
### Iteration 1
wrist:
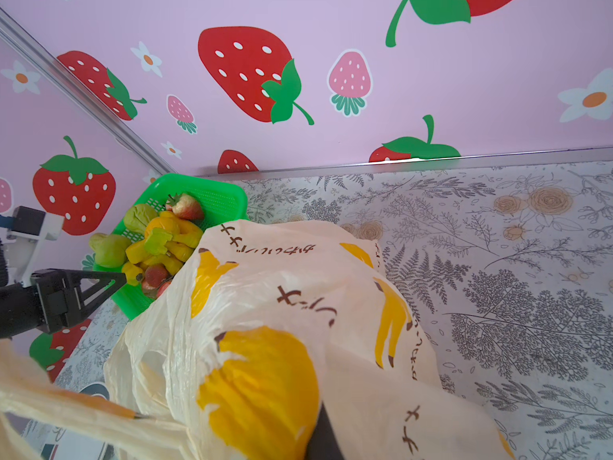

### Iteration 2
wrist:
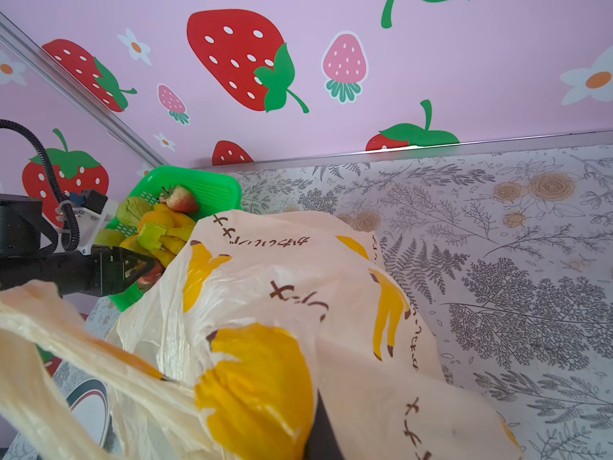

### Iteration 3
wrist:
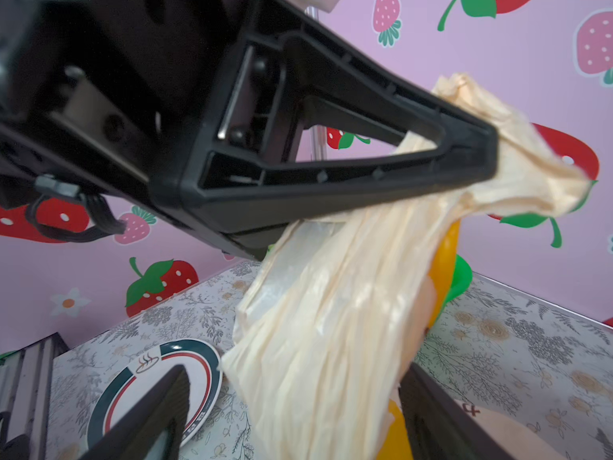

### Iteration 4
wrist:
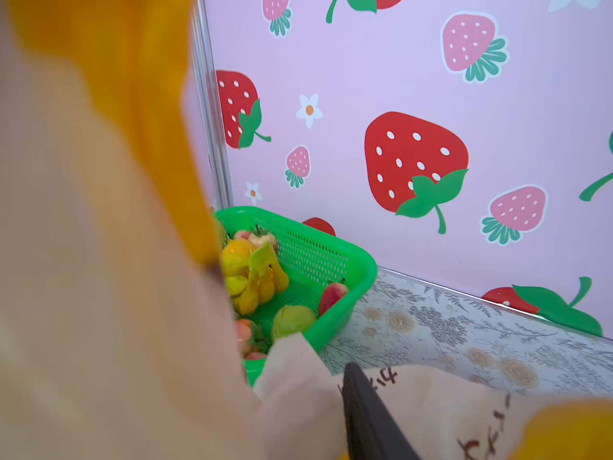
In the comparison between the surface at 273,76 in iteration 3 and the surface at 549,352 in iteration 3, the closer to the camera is the surface at 273,76 in iteration 3.

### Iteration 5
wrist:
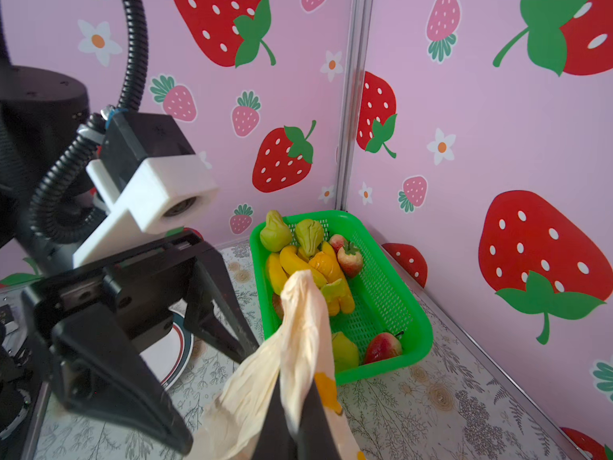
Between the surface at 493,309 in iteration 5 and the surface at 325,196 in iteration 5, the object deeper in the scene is the surface at 325,196 in iteration 5.
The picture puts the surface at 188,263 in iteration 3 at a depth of 65.3 cm.
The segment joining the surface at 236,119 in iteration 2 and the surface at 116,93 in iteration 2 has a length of 32.3 cm.
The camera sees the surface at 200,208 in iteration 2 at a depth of 61.5 cm.
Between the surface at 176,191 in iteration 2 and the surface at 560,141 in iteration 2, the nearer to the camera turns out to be the surface at 560,141 in iteration 2.
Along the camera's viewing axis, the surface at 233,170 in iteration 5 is 67.2 cm out.
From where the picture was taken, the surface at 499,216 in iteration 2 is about 33.3 cm away.
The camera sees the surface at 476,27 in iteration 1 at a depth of 30.2 cm.
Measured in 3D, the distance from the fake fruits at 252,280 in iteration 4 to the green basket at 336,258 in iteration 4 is 14.7 cm.
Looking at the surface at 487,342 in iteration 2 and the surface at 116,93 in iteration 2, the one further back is the surface at 116,93 in iteration 2.
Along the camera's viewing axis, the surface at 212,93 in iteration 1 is 52.0 cm out.
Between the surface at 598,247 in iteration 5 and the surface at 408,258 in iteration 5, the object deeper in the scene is the surface at 408,258 in iteration 5.
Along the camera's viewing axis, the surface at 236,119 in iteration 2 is 55.7 cm out.
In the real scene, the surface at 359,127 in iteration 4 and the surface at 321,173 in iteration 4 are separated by 12.4 cm, point to point.
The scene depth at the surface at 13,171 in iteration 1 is 55.7 cm.
